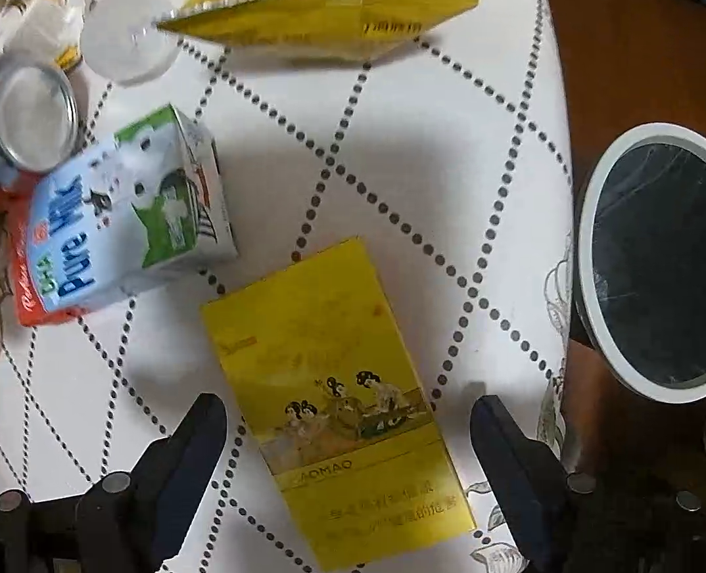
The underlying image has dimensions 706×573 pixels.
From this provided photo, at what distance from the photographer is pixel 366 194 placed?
0.426 feet

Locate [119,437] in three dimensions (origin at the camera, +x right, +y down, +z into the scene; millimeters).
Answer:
(-97, 63, 141)

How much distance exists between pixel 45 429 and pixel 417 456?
6.94 inches

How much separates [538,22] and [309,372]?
16.1 centimetres

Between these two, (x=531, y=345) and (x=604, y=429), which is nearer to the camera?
(x=531, y=345)

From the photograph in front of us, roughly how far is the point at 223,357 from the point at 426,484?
8.2 centimetres

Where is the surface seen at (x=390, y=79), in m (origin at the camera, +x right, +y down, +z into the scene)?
(0.013, -0.073, 0.129)

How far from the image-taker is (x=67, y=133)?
5.74 inches

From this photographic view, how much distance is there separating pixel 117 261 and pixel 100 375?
0.06m

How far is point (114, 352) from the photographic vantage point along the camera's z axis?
0.14 m

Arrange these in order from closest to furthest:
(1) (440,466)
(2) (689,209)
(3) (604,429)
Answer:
1. (1) (440,466)
2. (2) (689,209)
3. (3) (604,429)

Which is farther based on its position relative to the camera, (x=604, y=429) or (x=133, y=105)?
(x=604, y=429)

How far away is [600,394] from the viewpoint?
527mm

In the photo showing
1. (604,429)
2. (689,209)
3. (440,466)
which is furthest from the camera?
(604,429)

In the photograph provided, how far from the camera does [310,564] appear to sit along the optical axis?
131 mm

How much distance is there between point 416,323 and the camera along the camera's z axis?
127 mm

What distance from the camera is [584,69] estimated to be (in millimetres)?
532

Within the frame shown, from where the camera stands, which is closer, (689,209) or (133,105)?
(133,105)

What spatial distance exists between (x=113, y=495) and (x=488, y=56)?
0.17 m

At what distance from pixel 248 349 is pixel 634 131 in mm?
341

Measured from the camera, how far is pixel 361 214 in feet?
0.43

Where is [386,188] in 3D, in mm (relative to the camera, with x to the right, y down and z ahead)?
(11, -32, 129)

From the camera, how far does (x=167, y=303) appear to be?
0.14m
